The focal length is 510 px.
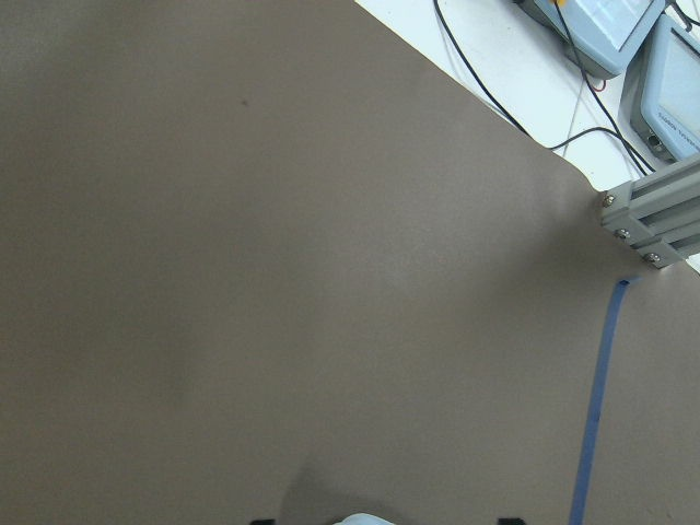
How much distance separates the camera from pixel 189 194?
0.246 metres

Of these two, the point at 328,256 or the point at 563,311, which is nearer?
the point at 328,256

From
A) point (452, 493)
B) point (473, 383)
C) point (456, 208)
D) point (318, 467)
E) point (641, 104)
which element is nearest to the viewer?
point (318, 467)

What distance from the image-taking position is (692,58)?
0.692 meters

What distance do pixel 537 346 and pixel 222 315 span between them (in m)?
0.194

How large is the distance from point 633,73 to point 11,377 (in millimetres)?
743

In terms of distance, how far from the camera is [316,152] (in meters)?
0.285

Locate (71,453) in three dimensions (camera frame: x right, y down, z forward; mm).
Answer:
(-108, 73, 196)

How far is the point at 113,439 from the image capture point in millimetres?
203

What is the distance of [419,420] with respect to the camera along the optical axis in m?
0.265

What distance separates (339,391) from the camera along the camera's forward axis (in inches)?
9.88

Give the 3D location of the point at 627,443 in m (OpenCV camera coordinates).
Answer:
(0.178, 0.114, 0.326)

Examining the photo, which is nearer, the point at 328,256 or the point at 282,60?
the point at 328,256

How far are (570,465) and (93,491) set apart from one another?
0.832 feet

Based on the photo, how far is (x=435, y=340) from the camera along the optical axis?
0.284 m

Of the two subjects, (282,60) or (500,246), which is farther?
(500,246)

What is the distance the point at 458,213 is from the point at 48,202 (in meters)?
0.222

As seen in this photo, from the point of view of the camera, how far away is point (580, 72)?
0.615m

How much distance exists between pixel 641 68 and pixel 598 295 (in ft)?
1.510

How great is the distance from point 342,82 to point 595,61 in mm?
426

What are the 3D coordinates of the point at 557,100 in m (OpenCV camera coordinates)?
(0.235, -0.188, 0.578)

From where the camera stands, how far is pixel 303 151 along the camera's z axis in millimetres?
282

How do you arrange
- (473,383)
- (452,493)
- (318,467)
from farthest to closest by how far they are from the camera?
(473,383)
(452,493)
(318,467)
